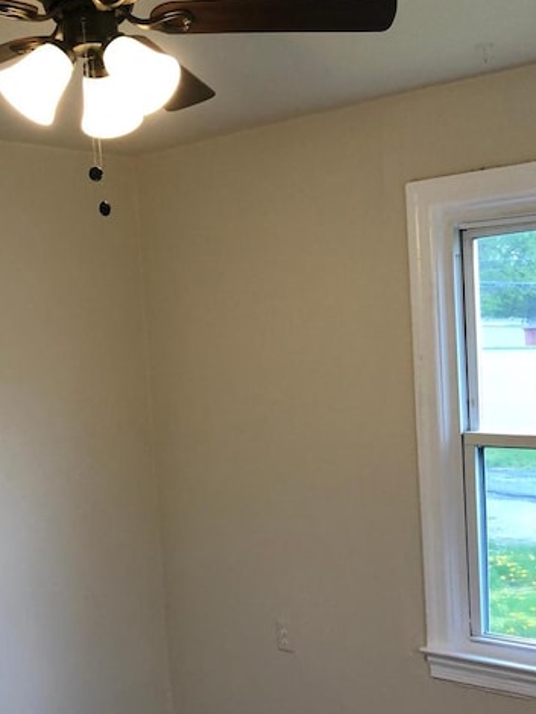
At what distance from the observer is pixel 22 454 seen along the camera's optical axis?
11.6 feet

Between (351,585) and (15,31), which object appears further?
(351,585)

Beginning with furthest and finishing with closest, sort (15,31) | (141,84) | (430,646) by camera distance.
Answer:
(430,646) > (15,31) > (141,84)

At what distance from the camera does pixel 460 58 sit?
9.28 feet

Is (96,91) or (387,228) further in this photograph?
(387,228)

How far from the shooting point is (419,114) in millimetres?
3176

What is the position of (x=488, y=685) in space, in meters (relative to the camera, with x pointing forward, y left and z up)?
(3.07, -0.66, -0.98)

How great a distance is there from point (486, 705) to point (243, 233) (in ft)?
5.65

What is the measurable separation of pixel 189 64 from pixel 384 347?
1.04 m

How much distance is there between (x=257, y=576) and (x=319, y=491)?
43cm

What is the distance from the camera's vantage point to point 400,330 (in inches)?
127

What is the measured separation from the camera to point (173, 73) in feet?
5.75

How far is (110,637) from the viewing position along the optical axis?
148 inches

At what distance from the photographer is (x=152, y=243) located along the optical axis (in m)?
3.90

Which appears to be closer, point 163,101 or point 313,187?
point 163,101

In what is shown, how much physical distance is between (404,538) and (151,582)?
1129 millimetres

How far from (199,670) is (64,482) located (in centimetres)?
89

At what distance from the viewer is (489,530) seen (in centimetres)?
315

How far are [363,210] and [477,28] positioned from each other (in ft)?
2.73

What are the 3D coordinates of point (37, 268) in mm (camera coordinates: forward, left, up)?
(3609, 780, 297)

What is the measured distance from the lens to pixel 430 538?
3179 millimetres

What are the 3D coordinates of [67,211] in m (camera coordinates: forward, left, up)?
(3.71, 0.69, 0.50)

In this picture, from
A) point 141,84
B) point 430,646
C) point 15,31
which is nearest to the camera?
point 141,84
